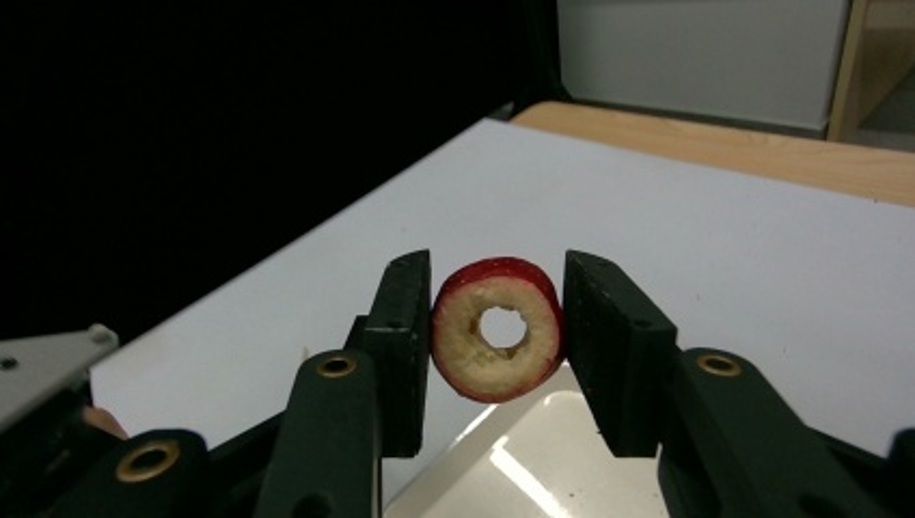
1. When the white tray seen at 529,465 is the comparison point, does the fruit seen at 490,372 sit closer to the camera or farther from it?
Closer.
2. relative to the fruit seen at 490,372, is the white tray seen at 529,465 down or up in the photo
Down.
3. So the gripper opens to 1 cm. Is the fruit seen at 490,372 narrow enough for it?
No.
